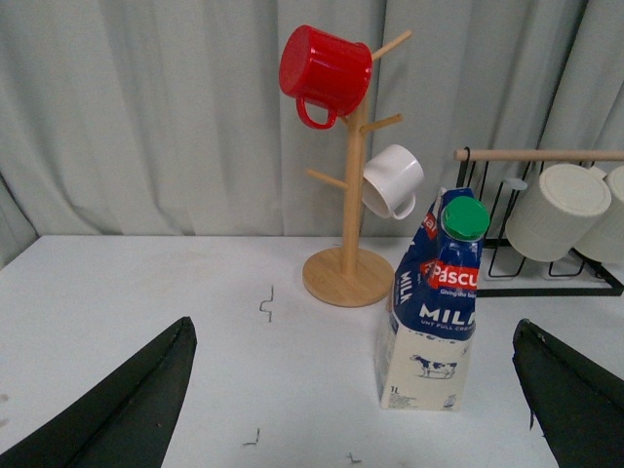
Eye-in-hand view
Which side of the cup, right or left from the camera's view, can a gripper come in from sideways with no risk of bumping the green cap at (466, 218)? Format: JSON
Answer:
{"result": "left"}
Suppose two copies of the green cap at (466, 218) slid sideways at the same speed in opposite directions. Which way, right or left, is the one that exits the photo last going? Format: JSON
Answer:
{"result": "left"}
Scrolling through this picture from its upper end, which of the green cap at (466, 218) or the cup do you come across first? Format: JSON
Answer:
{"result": "the cup"}
